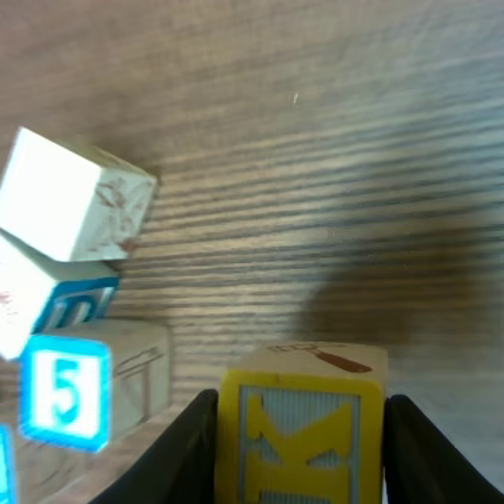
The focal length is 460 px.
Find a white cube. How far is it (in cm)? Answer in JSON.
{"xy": [73, 195], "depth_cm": 12.8}
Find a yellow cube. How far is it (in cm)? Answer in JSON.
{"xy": [303, 389], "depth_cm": 7.7}
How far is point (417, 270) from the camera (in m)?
0.131
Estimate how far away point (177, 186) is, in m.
0.152
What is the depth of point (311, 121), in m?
0.139
